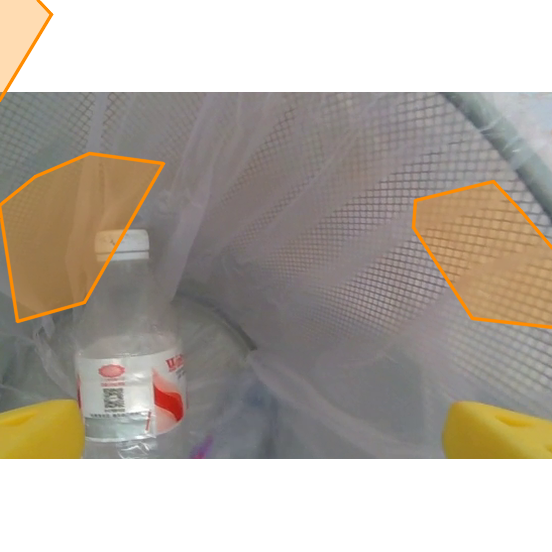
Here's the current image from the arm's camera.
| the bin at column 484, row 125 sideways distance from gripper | Right: 73 mm. |
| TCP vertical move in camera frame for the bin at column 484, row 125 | Up. |
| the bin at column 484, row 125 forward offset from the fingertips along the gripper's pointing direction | 71 mm. |
